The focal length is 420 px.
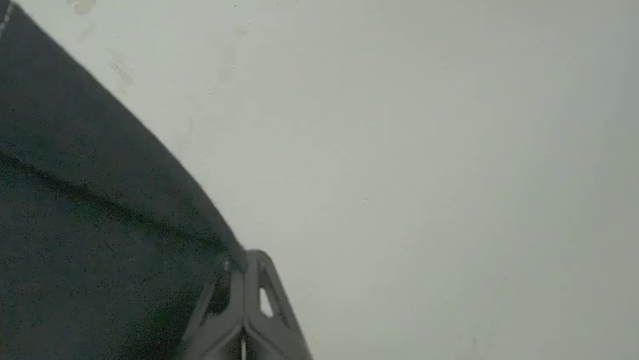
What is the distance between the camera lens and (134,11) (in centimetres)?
26.1

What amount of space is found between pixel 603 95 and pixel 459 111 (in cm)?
9.6

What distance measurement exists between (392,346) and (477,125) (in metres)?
0.159

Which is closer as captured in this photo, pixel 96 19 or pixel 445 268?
pixel 96 19

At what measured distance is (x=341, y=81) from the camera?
0.931ft

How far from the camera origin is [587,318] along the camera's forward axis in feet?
1.037

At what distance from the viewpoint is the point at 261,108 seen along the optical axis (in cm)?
27.7

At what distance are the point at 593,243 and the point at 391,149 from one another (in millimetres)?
154

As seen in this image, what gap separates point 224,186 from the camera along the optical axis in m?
0.271

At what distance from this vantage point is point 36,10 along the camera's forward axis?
9.80 inches

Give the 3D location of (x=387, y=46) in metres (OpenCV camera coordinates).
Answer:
(0.042, -0.085, 0.287)

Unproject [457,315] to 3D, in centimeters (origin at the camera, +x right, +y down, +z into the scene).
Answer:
(9.3, 9.4, 30.3)

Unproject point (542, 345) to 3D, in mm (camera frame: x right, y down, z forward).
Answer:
(154, 116, 313)

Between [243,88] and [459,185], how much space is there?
15.6 centimetres

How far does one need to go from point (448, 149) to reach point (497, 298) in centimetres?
10.8

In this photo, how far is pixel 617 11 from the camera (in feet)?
1.000

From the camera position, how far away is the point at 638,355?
1.057 feet

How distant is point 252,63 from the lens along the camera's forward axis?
0.275 metres

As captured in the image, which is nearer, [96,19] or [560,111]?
[96,19]

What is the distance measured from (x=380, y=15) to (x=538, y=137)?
0.131 meters
